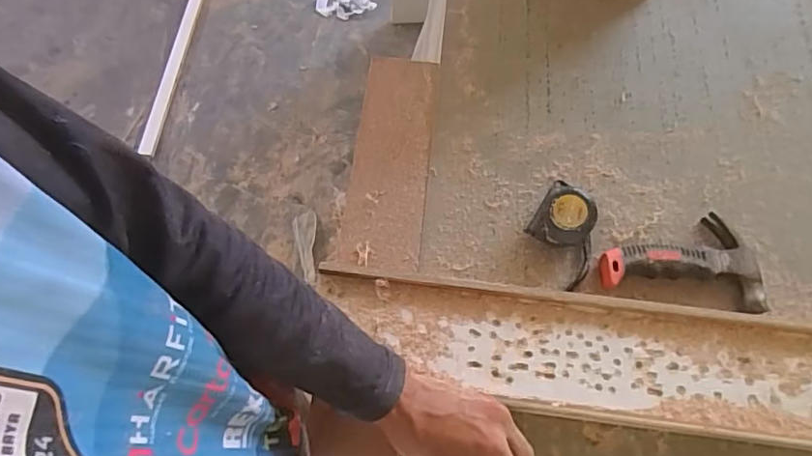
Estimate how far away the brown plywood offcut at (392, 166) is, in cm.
64.3
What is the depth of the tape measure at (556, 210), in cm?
58.3
